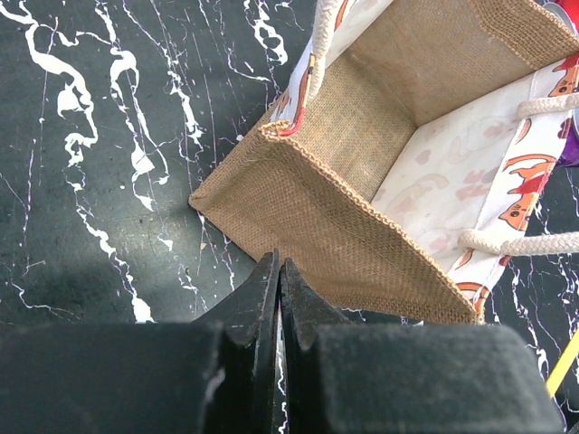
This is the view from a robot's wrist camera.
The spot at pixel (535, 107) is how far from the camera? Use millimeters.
The spot at pixel (535, 107) sits about 229mm away.
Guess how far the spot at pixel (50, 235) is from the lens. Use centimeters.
Looks like 22.8cm.
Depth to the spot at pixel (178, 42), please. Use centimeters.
It's roughly 27.8cm from the lens.
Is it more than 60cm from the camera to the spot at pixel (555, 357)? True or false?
False.
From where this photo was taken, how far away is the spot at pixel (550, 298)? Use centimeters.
That's 43.7cm.
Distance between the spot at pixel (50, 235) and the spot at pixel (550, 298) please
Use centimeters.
About 53.6cm apart.
